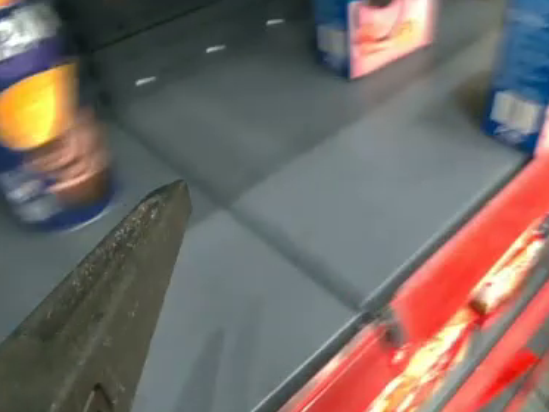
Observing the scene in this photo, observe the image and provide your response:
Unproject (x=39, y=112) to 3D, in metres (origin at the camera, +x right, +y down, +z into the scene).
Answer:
(-0.120, -0.047, 0.269)

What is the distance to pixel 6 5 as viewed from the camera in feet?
0.812

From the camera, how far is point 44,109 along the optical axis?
0.887 feet

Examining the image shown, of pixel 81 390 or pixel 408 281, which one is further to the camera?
pixel 408 281

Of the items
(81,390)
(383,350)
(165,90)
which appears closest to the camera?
(81,390)

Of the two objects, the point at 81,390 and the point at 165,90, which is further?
the point at 165,90

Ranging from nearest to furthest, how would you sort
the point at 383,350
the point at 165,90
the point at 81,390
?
the point at 81,390 → the point at 383,350 → the point at 165,90

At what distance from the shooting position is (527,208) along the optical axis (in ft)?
1.069

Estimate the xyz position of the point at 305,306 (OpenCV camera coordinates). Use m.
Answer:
(0.017, 0.055, 0.257)

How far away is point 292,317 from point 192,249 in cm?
7.7

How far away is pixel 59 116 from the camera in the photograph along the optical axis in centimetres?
27.7

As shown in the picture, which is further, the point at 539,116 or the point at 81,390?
the point at 539,116

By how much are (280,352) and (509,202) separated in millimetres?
186

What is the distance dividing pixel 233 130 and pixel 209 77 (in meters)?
0.075

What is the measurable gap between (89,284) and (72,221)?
23.7 centimetres

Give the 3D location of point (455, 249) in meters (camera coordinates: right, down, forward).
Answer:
(0.109, 0.027, 0.280)

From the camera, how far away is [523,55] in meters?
0.295

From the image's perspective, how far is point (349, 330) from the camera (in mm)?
246

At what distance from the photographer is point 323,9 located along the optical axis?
1.284 feet

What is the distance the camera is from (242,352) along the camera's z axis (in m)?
0.242

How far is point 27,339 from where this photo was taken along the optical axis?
0.268 ft

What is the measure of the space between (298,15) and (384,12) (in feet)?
0.388

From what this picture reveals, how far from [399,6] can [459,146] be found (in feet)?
0.450
